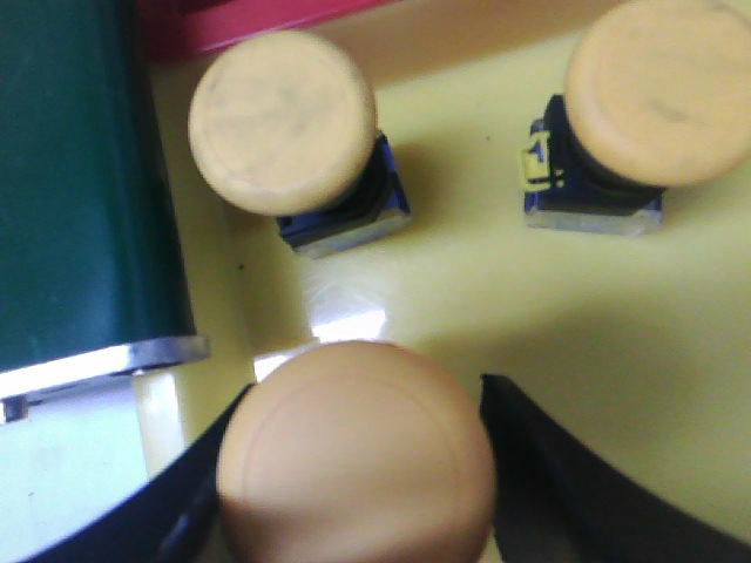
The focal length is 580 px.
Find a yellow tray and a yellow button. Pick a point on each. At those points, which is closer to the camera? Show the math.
Yellow tray: pixel (622, 331), depth ≈ 17.6 cm
Yellow button: pixel (283, 128), depth ≈ 11.4 cm
Comparison: 11.4 < 17.6
Closer: yellow button
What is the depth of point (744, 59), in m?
0.108
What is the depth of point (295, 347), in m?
0.187
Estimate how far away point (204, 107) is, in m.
0.117
